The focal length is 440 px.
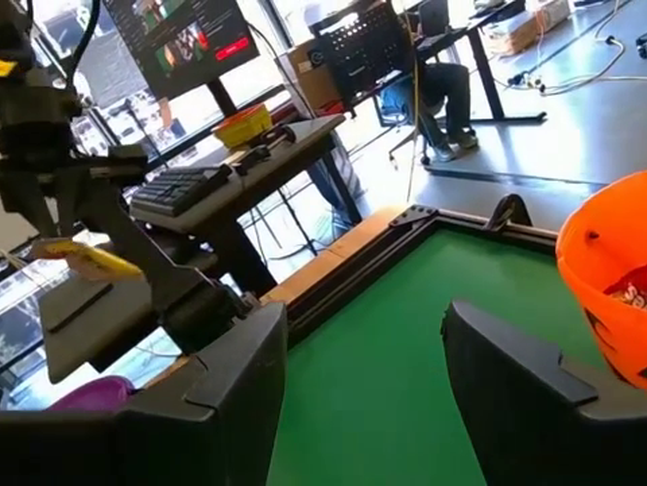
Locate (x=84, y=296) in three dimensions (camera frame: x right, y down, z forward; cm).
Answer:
(-55.5, 12.4, 101.4)

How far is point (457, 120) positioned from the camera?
3.082 m

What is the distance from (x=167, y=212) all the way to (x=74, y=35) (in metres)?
2.935

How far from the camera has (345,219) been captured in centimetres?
298.2

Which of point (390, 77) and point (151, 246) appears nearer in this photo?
point (151, 246)

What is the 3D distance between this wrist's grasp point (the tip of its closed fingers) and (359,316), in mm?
488

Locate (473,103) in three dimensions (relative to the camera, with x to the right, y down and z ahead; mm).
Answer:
(1239, -1149, 3579)

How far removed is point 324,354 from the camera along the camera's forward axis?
0.556 metres

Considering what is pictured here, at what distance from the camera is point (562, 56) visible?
3833 mm

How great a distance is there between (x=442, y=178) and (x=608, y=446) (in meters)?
3.054

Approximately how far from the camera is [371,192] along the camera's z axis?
11.081 feet

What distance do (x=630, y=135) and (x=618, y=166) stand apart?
0.324 metres

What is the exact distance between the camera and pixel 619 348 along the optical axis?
277mm

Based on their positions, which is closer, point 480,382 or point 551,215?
point 480,382

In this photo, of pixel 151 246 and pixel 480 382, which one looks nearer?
pixel 480 382

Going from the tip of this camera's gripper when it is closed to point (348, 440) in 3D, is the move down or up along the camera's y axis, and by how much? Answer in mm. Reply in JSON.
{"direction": "down", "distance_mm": 175}

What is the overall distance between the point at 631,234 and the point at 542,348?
1.107 feet

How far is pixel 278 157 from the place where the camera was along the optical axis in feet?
3.169

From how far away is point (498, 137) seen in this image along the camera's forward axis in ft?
10.160

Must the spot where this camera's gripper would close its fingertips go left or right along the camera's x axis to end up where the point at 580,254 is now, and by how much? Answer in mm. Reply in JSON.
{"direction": "right", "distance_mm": 183}

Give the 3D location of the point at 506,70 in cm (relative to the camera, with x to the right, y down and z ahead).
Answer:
(175.8, -165.4, 416.7)

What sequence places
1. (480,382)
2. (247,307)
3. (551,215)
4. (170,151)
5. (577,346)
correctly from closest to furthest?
(480,382)
(577,346)
(247,307)
(551,215)
(170,151)

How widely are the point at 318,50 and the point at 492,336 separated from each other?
2.406m

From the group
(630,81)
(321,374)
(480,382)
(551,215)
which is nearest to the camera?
(480,382)

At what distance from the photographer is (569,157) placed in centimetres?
239.6

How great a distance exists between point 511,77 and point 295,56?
243.3 centimetres

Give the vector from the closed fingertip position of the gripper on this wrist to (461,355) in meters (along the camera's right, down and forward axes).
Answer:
(0.017, 0.005, -0.017)
